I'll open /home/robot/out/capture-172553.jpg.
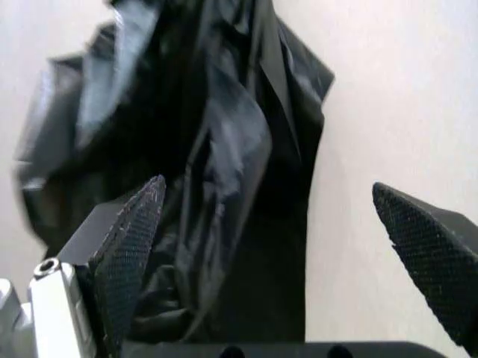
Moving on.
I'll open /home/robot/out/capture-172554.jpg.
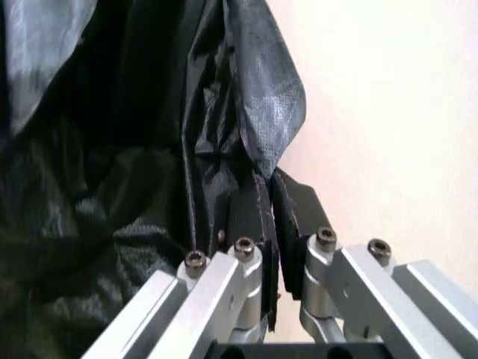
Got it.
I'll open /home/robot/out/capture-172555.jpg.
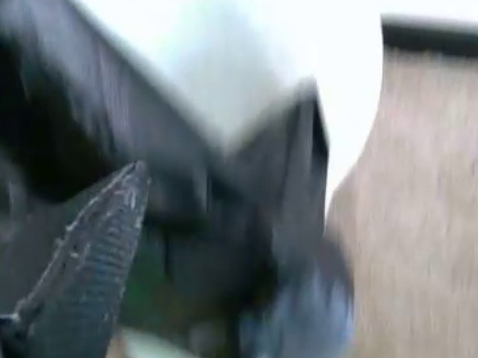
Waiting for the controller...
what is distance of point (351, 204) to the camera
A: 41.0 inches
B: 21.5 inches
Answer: B
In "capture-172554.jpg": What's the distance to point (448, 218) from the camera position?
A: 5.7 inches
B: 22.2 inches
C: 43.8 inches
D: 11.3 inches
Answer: D
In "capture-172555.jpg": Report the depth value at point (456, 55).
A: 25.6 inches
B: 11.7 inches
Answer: A
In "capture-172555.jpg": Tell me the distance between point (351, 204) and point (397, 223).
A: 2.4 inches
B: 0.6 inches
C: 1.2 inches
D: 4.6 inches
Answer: A
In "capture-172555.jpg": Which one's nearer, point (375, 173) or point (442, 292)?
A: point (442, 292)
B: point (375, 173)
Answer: A
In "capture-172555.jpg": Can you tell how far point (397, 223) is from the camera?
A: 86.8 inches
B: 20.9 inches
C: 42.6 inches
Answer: B
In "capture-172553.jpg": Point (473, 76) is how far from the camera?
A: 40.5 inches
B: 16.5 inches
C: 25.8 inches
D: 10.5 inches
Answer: D
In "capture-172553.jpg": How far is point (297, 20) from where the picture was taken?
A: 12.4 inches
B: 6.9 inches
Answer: A
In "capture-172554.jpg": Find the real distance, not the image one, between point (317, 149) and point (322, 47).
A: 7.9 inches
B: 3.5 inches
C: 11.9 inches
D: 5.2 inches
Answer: B
